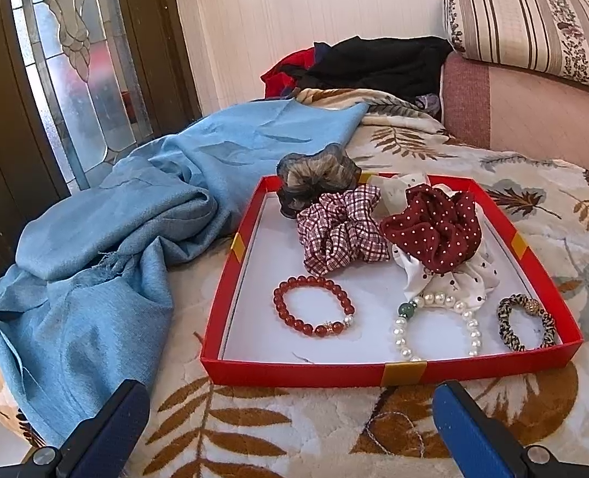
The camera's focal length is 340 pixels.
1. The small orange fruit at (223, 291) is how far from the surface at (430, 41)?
I can't answer that: there isn't a small orange fruit in the photo.
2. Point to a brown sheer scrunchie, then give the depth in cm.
(316, 175), 31.6 cm
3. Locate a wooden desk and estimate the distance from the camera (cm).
I'd need a view that shows the wooden desk, and this one doesn't.
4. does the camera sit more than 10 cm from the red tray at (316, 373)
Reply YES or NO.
YES
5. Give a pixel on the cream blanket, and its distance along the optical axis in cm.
(294, 466), 15.7 cm
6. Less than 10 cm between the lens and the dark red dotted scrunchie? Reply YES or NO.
NO
